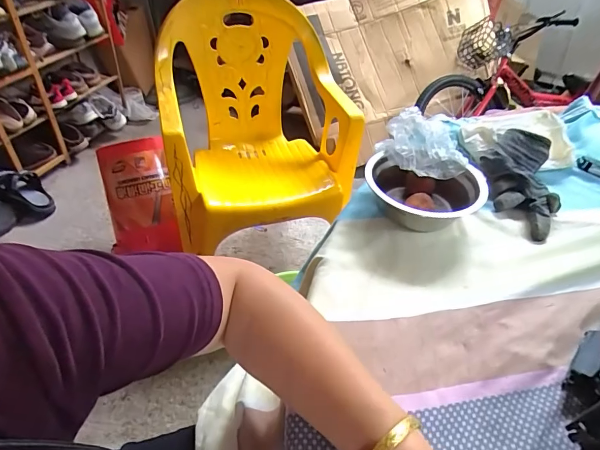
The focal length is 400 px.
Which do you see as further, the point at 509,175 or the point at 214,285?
the point at 509,175

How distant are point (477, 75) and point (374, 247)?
2071 millimetres

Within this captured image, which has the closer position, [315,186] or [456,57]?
[315,186]

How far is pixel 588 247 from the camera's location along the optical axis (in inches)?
17.88

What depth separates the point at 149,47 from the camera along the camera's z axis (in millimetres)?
2546

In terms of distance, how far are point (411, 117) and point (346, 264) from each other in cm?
21.0

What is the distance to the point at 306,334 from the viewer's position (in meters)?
0.29

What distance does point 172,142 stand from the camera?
1028 mm

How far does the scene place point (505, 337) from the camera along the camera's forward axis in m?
0.36

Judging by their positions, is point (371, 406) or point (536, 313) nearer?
point (371, 406)

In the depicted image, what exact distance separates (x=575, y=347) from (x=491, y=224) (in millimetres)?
167

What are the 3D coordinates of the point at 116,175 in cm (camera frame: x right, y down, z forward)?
(-57.7, -15.6, 124.5)

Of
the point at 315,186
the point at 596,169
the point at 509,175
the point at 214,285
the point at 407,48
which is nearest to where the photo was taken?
the point at 214,285

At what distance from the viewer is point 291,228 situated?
5.597ft

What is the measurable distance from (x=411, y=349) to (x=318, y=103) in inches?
72.23

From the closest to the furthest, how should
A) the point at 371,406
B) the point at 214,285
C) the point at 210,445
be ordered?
the point at 371,406, the point at 214,285, the point at 210,445

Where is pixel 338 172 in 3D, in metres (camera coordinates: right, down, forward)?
(0.121, -0.164, 1.238)

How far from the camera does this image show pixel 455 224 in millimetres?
473

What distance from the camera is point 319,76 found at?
1.31 metres

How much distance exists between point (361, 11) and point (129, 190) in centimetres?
171.3

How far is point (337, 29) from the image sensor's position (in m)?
2.19

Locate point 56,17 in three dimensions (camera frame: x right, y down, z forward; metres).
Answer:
(-1.127, -0.961, 1.829)

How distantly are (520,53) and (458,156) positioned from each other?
2144 millimetres
